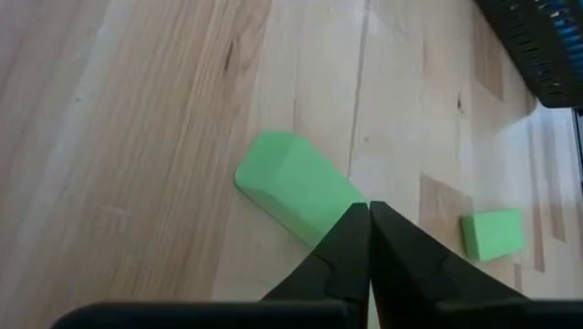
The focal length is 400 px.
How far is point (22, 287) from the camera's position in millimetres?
84

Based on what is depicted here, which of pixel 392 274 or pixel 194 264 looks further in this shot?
pixel 194 264

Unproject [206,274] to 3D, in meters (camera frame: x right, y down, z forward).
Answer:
(-0.022, 0.028, 0.106)

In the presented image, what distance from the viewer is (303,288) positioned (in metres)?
0.062

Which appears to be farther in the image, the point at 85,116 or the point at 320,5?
the point at 320,5

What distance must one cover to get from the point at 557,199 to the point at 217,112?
27.4cm

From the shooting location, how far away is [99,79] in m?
0.099

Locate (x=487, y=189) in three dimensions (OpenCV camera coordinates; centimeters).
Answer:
(10.8, 1.4, 20.9)

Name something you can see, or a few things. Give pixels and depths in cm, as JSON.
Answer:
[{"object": "green block", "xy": [330, 208], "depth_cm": 12.5}]

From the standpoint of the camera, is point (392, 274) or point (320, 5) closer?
point (392, 274)

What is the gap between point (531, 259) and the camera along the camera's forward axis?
0.229m

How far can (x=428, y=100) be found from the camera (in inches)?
7.38

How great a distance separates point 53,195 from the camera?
0.089m

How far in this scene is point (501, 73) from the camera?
0.252 m

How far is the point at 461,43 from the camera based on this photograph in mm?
222

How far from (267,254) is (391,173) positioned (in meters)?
0.067

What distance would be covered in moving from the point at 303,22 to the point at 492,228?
0.424 ft

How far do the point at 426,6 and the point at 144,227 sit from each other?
0.179 metres
